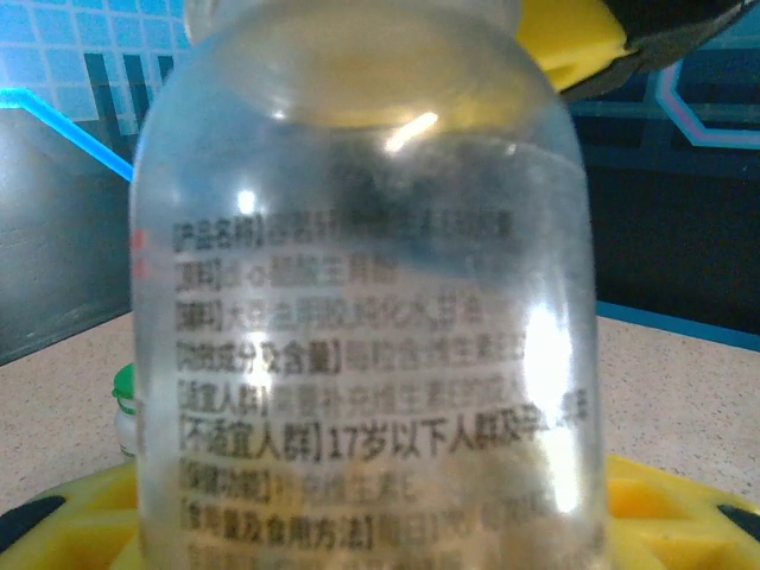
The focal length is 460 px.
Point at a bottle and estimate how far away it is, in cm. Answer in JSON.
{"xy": [365, 321], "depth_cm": 4.7}
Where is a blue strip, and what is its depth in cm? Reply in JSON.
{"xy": [677, 325], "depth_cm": 55.8}
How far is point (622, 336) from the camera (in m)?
0.516
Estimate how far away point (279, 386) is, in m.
0.047
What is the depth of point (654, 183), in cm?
53.6
